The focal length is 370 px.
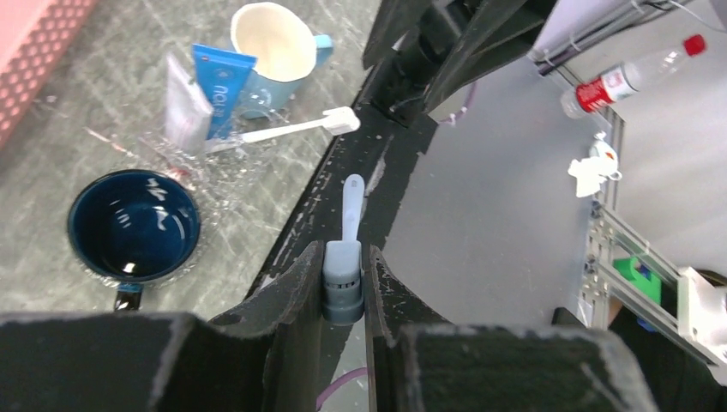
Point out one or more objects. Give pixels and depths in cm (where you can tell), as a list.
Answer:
- pale toothbrush (352, 196)
- light blue mug (270, 39): 39.3 cm

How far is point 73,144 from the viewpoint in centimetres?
35.1

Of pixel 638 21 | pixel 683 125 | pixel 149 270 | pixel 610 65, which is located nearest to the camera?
pixel 149 270

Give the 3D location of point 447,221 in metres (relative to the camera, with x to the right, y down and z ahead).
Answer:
(0.124, 0.018, 0.543)

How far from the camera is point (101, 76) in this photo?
37.7 cm

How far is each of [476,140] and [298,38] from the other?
0.351 metres

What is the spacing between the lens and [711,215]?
1.160 meters

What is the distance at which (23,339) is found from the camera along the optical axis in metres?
0.033

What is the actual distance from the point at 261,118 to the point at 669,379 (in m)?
0.987

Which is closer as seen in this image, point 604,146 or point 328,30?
point 328,30

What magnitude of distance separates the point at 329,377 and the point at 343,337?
0.044 meters

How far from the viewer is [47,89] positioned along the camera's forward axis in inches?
13.87

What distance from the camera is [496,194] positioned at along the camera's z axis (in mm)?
607

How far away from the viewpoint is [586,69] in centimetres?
76.5

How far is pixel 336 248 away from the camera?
138mm

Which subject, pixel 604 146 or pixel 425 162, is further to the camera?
pixel 604 146

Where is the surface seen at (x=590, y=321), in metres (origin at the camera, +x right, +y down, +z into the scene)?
(0.400, 0.198, 0.644)
